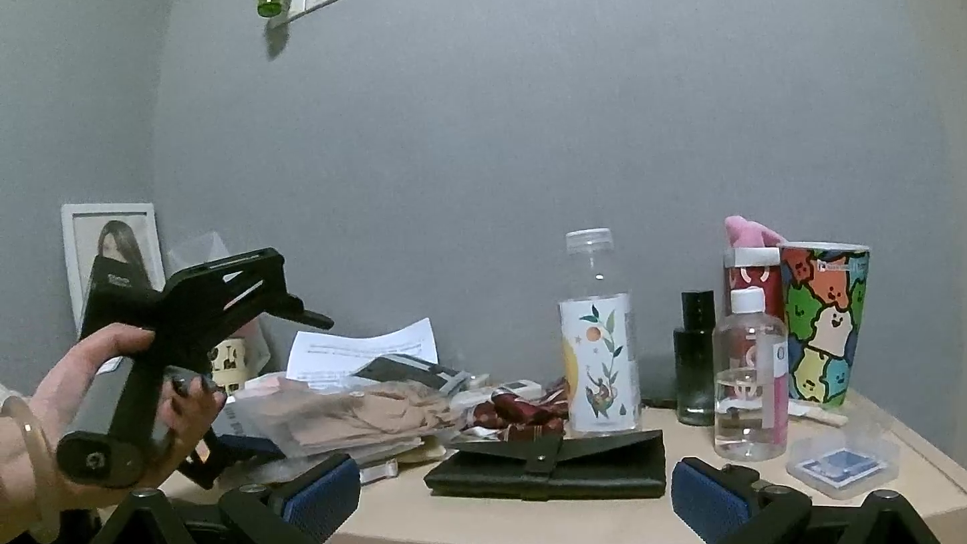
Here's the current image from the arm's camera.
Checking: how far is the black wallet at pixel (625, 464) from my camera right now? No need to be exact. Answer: About 13 in from the camera.
